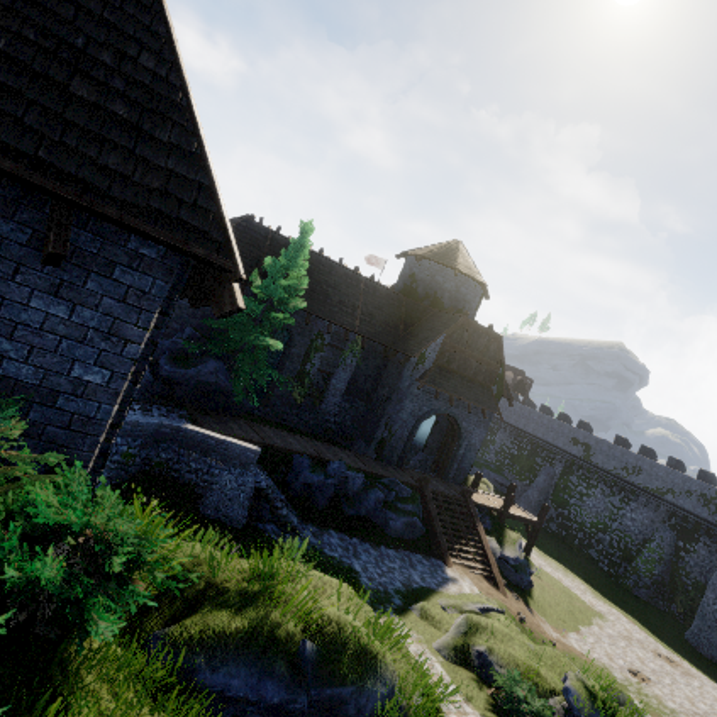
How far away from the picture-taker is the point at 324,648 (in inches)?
279

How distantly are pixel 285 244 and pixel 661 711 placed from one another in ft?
92.1

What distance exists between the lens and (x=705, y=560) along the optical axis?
1558 inches

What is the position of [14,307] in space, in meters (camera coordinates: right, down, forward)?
(-3.44, -0.52, 5.70)

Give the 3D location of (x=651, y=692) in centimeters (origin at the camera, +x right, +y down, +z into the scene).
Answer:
(1365, 1545, 2472)

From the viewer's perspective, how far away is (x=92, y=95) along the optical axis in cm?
566

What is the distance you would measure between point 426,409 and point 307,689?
23464 millimetres

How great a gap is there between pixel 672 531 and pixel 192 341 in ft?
131

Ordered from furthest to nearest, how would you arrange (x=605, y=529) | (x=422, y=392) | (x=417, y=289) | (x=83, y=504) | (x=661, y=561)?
(x=605, y=529), (x=661, y=561), (x=417, y=289), (x=422, y=392), (x=83, y=504)

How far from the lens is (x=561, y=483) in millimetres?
52798

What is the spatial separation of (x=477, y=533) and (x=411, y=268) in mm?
16117

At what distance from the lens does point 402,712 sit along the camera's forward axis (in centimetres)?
674

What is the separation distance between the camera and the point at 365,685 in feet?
23.2

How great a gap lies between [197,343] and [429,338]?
12.2 m

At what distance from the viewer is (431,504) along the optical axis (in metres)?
26.5

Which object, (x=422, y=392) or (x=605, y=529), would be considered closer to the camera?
(x=422, y=392)

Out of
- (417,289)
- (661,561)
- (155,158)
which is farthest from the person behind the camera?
(661,561)

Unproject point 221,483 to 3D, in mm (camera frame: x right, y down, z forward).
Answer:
(-4636, 4257, 19109)

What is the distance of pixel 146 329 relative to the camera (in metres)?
6.26

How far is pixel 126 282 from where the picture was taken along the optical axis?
19.8 feet

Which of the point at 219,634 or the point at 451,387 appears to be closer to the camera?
the point at 219,634

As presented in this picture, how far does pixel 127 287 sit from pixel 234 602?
14.0 ft
